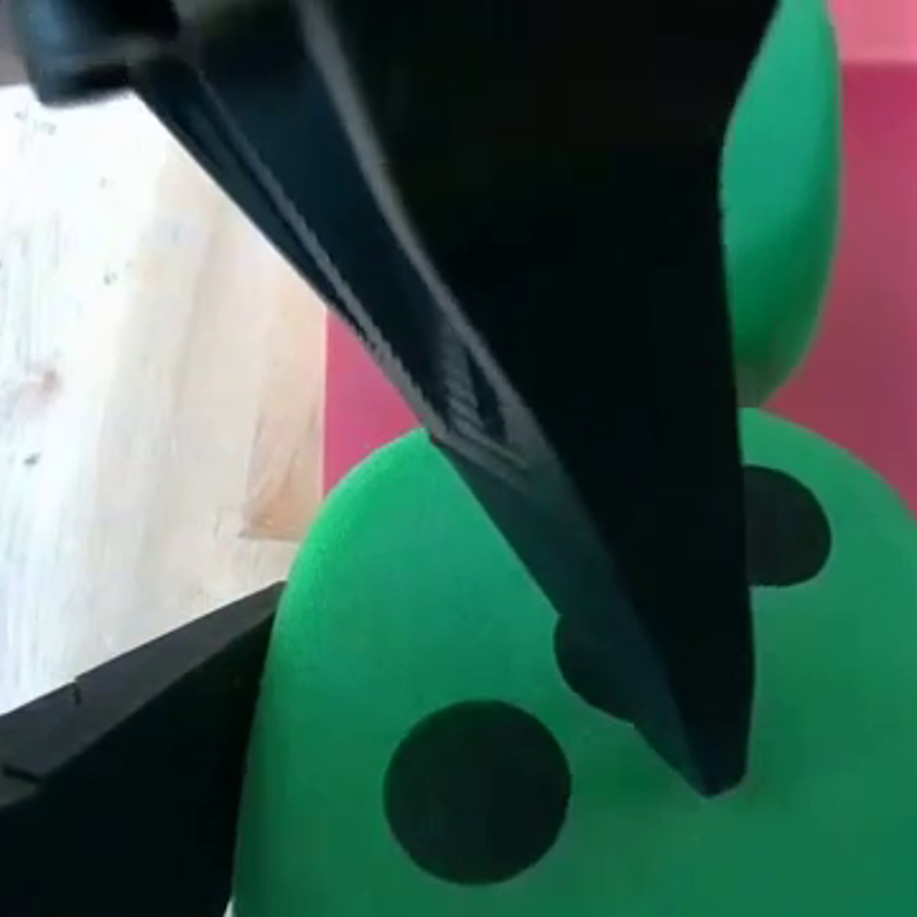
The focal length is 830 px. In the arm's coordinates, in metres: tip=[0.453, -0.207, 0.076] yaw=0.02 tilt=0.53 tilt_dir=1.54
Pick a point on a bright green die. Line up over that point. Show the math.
Bright green die: pixel (480, 635)
Going straight down, the gripper lands at: (615, 610)
Gap right in the image ≈ -0.017 m
Gap up in the image ≈ -0.003 m
Image right, in the arm's axes = (cos(yaw), sin(yaw)) = (cos(0.02), sin(0.02)) = (1.000, 0.020)
Image up, in the arm's axes = (-sin(yaw), cos(yaw)) = (-0.020, 1.000)
Move = gap right × image right + gap up × image up = -0.017 × (1.000, 0.020) + (-0.003) × (-0.020, 1.000) = (-0.017, -0.003) m
New position = tip + move = (0.453, -0.207) + (-0.017, -0.003) = (0.436, -0.210) m
Distance to move = √((-0.017)² + (-0.003)²) = 0.017 m
Lined up before the move (within 0.02 m)? 0.017 < 0.02, so yes
